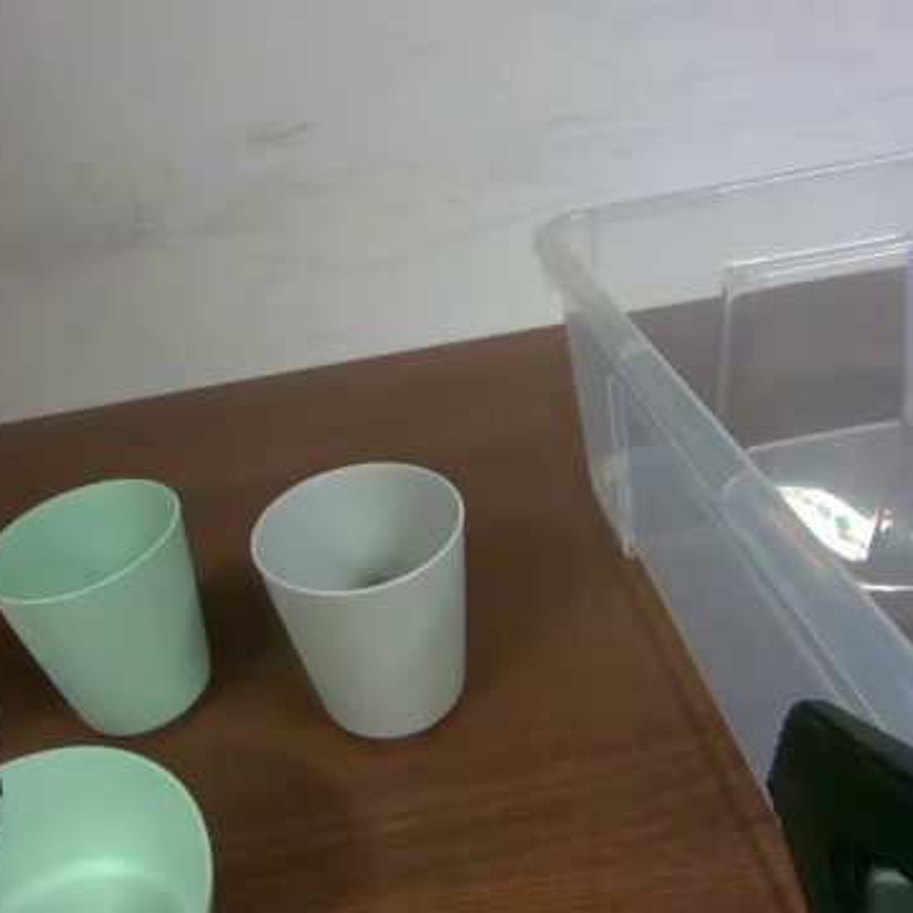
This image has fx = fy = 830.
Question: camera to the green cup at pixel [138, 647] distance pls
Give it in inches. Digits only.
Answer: 12

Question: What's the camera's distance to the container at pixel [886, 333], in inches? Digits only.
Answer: 16

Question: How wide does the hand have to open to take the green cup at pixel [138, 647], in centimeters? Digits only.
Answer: 7

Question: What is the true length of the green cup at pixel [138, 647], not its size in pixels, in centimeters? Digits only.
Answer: 10

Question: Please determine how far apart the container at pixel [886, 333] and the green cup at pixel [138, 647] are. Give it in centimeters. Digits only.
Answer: 38

